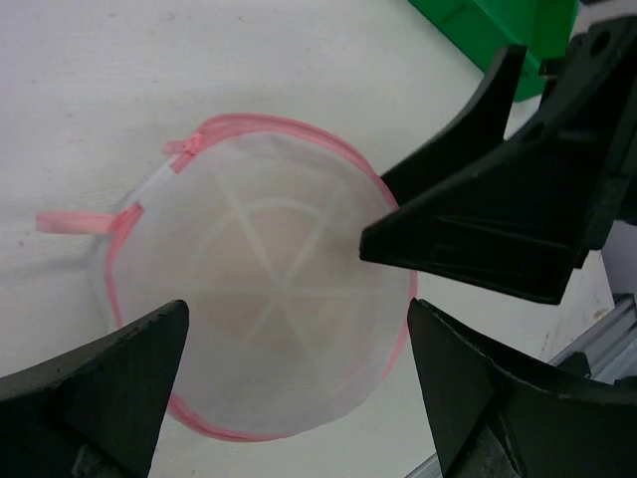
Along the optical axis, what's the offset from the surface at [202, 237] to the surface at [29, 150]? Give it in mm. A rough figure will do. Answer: roughly 40 millimetres
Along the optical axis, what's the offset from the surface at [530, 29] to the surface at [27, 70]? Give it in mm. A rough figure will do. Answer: roughly -332 millimetres
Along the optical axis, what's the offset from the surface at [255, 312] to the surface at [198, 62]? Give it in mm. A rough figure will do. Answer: roughly 107 millimetres
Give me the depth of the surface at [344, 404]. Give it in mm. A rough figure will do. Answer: roughly 207 millimetres
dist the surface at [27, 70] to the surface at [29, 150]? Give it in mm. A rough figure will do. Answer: roughly 53 millimetres
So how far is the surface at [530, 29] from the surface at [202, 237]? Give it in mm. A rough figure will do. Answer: roughly 618 millimetres
